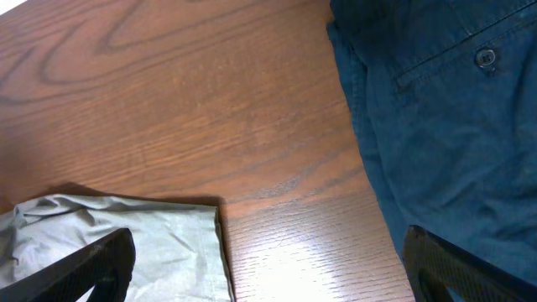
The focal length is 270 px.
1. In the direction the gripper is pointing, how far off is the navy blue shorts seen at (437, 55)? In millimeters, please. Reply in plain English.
Ignoring sideways offset, the navy blue shorts seen at (437, 55) is ahead of the fingertips along the gripper's axis by 172mm.
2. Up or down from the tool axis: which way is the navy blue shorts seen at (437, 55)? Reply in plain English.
In the gripper's frame, the vertical direction toward the navy blue shorts seen at (437, 55) is up.
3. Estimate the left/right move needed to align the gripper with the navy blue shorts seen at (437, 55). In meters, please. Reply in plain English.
In the left-right direction, the navy blue shorts seen at (437, 55) is displaced from the claw by 0.145m to the right.
